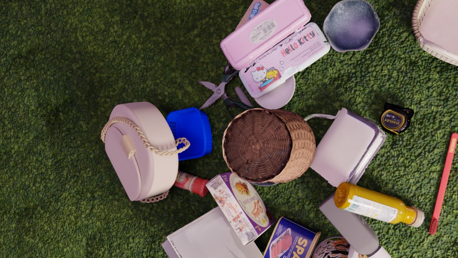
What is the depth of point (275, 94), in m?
0.847
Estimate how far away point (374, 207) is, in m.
0.738
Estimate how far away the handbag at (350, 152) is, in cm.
82.2
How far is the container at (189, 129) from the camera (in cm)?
90.2
